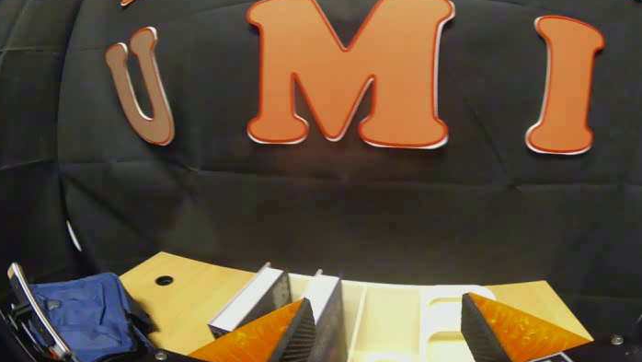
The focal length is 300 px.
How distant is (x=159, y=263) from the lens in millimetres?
736

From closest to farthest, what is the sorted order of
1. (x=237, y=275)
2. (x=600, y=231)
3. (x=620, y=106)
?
(x=620, y=106), (x=600, y=231), (x=237, y=275)

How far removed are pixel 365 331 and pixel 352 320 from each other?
0.107ft

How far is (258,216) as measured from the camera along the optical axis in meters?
0.600

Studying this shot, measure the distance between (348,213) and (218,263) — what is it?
16.58 inches

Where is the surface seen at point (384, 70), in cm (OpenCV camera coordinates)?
(8.9, -18.7, 40.2)

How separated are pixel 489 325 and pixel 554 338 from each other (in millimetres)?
32

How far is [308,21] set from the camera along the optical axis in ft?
1.315

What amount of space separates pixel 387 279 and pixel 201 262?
20.10 inches

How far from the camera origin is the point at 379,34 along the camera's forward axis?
0.380 metres

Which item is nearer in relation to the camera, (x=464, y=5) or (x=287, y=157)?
(x=464, y=5)

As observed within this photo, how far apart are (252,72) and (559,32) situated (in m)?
0.522

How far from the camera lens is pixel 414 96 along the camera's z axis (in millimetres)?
407

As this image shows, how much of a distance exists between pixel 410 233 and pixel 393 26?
1.345 ft

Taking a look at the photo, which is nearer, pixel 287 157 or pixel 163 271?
pixel 287 157

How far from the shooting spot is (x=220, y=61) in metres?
0.463

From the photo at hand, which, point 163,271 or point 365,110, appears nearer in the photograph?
point 365,110

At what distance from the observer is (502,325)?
0.311 feet

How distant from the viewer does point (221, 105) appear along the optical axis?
0.498 m

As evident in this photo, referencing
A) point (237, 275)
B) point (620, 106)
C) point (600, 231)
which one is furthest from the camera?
point (237, 275)

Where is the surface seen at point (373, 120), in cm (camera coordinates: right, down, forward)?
(8.0, -10.7, 44.2)

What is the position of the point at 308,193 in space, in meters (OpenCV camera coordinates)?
(-0.023, 0.027, 0.545)

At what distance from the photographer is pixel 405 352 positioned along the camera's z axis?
0.391 meters
